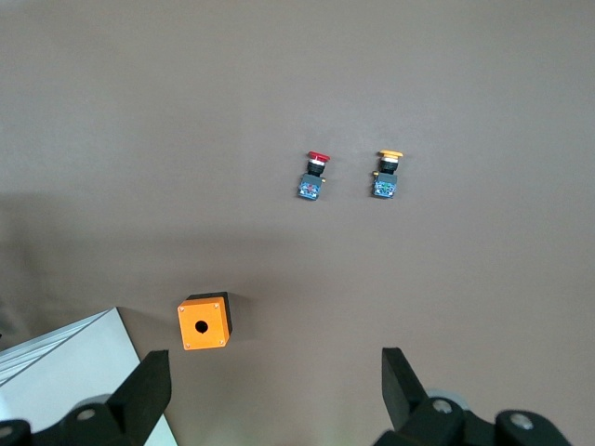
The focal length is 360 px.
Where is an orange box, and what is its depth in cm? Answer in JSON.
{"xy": [205, 320], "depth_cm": 59.9}
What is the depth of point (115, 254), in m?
0.654
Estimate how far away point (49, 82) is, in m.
0.615
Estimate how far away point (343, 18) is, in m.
0.590
